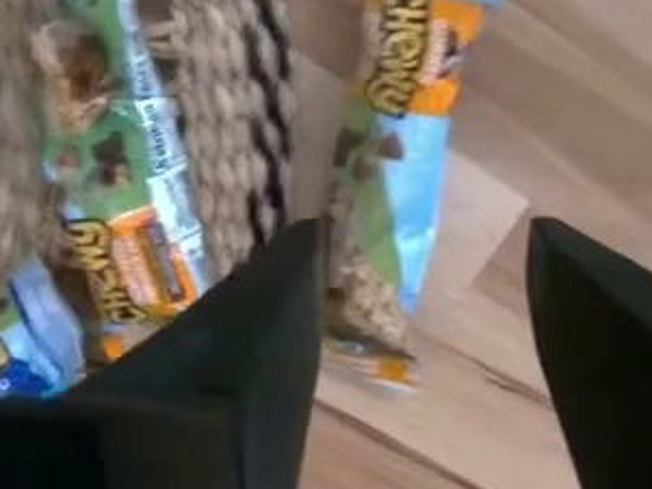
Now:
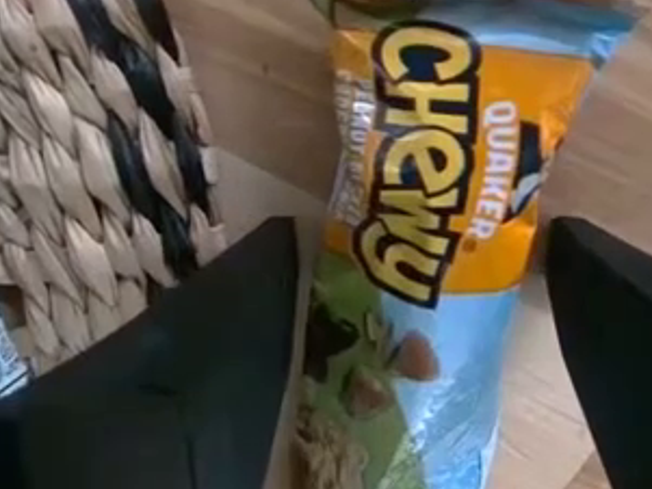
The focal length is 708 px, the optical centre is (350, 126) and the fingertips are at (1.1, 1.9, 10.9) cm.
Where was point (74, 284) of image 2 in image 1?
[214, 117]
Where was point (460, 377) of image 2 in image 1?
[416, 158]
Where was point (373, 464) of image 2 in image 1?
[367, 209]
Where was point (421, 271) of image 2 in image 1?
[397, 100]
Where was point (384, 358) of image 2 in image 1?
[377, 147]
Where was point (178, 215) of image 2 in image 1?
[272, 83]
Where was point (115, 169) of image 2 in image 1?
[244, 55]
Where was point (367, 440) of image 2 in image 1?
[364, 195]
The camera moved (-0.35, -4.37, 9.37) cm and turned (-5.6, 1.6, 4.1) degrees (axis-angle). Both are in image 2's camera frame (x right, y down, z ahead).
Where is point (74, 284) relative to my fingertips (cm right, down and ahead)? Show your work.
Match in image 1: (214, 117)
Lens distortion: small
With the camera's turn undone = (214, 117) rotated by (5.6, -1.6, -4.1) degrees = (190, 58)
Disparity in y = 58 − 284 = -226 px
Pixels from centre = 58 − 126 = -68 px
Depth = (focal length × move down − pixels from centre × move ahead) / disparity = (708 × (-4.37) − (-68) × 9.37) / (-226) = (-3093.96 − (-637.16)) / (-226) = -2456.8 / (-226) = 10.9 cm
Right of the camera = (x − centre x) × depth / focal length = (74 − 350) × 10.9 / 708 = -4.2 cm
Down from the camera = (y − centre y) × depth / focal length = (284 − 126) × 10.9 / 708 = 2.4 cm
From the fingertips = (right, down, depth) − fingertips = (-4.2, 2.4, 10.9) − (1.1, 1.9, 10.9) = (-5.3, 0.5, 0.0) cm
Between the fingers? no
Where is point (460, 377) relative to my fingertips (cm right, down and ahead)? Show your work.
Match in image 1: (416, 158)
Lens distortion: small
With the camera's turn undone = (416, 158) rotated by (5.6, -1.6, -4.1) degrees = (396, 85)
Disparity in y = 85 − 377 = -292 px
Pixels from centre = 85 − 126 = -41 px
Depth = (focal length × move down − pixels from centre × move ahead) / disparity = (708 × (-4.37) − (-41) × 9.37) / (-292) = (-3093.96 − (-384.17)) / (-292) = -2709.79 / (-292) = 9.3 cm
Right of the camera = (x − centre x) × depth / focal length = (460 − 350) × 9.3 / 708 = 1.4 cm
Down from the camera = (y − centre y) × depth / focal length = (377 − 126) × 9.3 / 708 = 3.3 cm
From the fingertips = (right, down, depth) − fingertips = (1.4, 3.3, 9.3) − (1.1, 1.9, 10.9) = (0.3, 1.4, -1.6) cm
Between the fingers? yes
